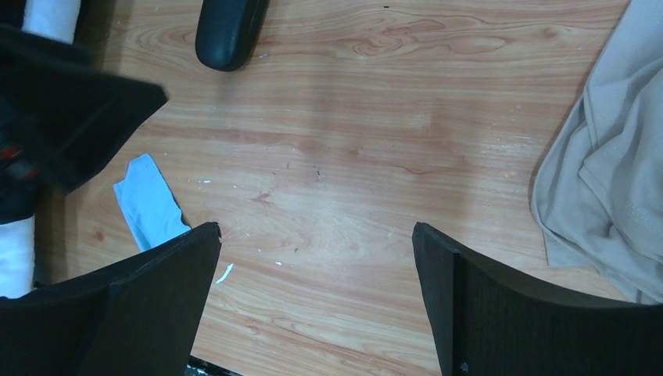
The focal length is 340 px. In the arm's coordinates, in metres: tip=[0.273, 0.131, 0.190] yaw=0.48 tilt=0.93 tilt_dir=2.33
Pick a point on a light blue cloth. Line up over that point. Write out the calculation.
Light blue cloth: pixel (145, 200)
Spot straight below the gripper: (389, 210)
Error right in the image ≈ -0.302 m
Error up in the image ≈ 0.006 m
Image right, in the arm's axes = (cos(yaw), sin(yaw)) = (cos(0.48), sin(0.48)) = (0.887, 0.462)
Image up, in the arm's axes = (-sin(yaw), cos(yaw)) = (-0.462, 0.887)
Move = error right * image right + error up * image up = -0.302 * (0.887, 0.462) + 0.006 * (-0.462, 0.887) = (-0.271, -0.134) m
Target = tip + move = (0.273, 0.131) + (-0.271, -0.134) = (0.002, -0.003) m
Length of the move = sqrt((-0.271)^2 + (-0.134)^2) = 0.302 m
Lined up before moving (within 0.02 m)? 0.302 >= 0.02, so no
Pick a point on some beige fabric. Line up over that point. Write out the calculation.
Beige fabric: pixel (597, 197)
Spot straight below the gripper: (389, 210)
Error right in the image ≈ 0.155 m
Error up in the image ≈ 0.013 m
Image right, in the arm's axes = (cos(yaw), sin(yaw)) = (cos(0.48), sin(0.48)) = (0.887, 0.462)
Image up, in the arm's axes = (-sin(yaw), cos(yaw)) = (-0.462, 0.887)
Move = error right * image right + error up * image up = 0.155 * (0.887, 0.462) + 0.013 * (-0.462, 0.887) = (0.131, 0.083) m
Target = tip + move = (0.273, 0.131) + (0.131, 0.083) = (0.404, 0.214) m
Length of the move = sqrt(0.131^2 + 0.083^2) = 0.155 m
Lined up before moving (within 0.02 m)? 0.155 >= 0.02, so no
